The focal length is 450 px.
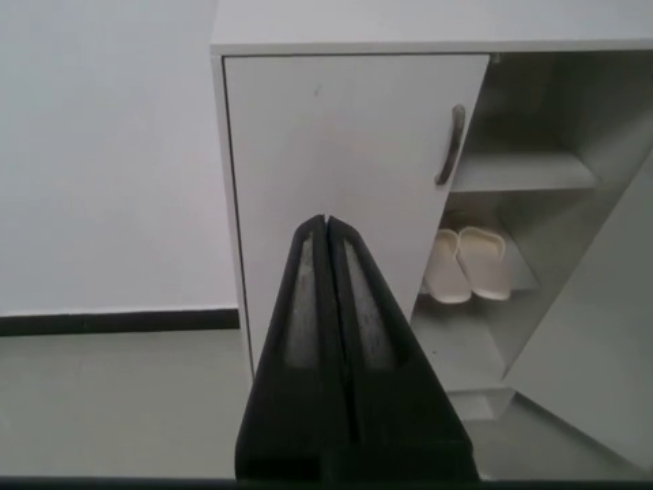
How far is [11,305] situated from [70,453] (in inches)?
13.87

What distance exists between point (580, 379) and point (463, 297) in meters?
0.239

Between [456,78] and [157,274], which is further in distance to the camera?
[157,274]

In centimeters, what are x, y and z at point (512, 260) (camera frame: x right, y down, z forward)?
(32.2, 2.8, 81.1)

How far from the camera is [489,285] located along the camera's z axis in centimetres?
73.8

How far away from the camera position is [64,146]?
705 millimetres

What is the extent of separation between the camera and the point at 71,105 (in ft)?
2.175

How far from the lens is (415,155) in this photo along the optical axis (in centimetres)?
47.7

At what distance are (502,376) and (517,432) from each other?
0.178 meters

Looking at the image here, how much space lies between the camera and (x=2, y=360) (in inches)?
37.45

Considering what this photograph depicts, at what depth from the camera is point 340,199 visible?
0.502 m

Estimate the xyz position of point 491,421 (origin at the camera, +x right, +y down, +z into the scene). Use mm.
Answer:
(347, 373, 972)

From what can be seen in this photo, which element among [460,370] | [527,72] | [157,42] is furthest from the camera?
[460,370]

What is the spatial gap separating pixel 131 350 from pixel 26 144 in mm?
508

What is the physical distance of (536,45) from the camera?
40.8 centimetres

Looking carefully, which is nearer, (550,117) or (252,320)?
(252,320)

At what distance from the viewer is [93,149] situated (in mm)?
716

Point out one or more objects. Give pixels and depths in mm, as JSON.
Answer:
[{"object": "cabinet", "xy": [359, 27], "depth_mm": 404}, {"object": "closed door", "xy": [331, 150], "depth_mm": 457}]
